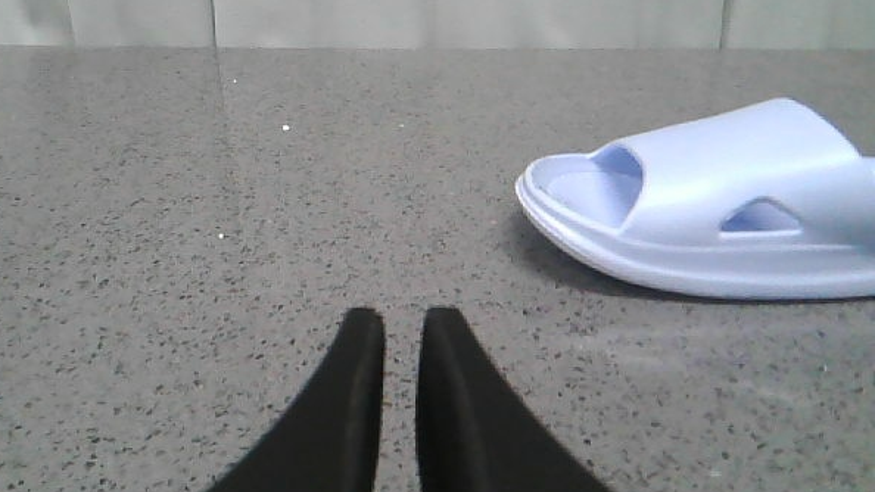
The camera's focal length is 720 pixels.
How far do the fingertips need to slide left or right to match up with the slipper seen at (713, 220) in millimeters? A rough figure will do.
Answer: right by 120 millimetres
What's the approach distance from the fingertips to the slipper seen at (713, 220) in millimeters? A rough figure will do.
Answer: around 152 millimetres
